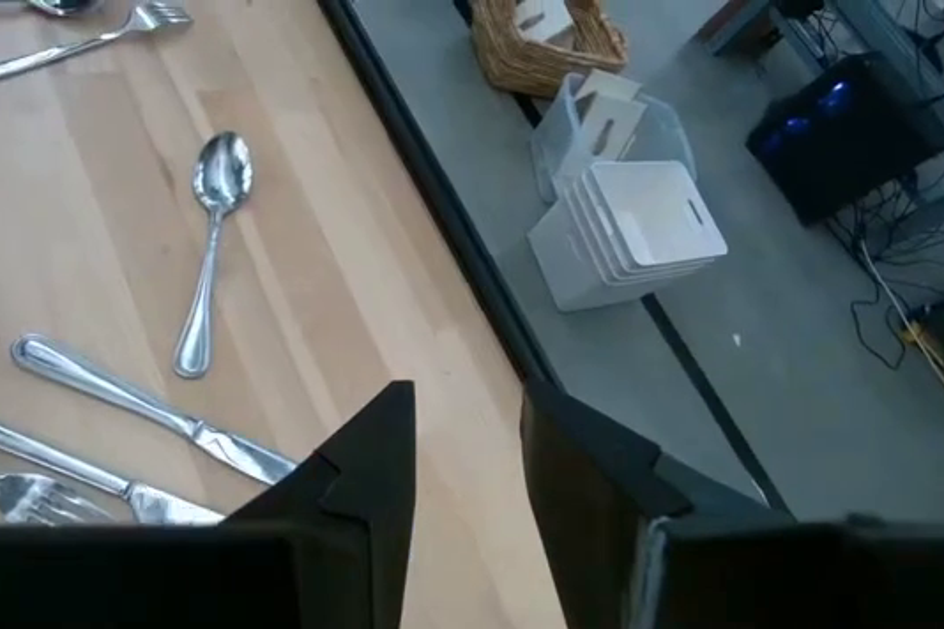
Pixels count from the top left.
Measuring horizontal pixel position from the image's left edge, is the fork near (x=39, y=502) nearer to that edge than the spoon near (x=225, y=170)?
yes
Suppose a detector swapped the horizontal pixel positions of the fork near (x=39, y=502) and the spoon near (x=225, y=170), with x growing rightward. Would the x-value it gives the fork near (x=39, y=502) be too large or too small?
too large
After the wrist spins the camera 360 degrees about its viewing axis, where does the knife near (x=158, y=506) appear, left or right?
left
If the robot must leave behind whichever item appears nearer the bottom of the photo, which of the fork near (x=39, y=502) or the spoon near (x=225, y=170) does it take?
the spoon
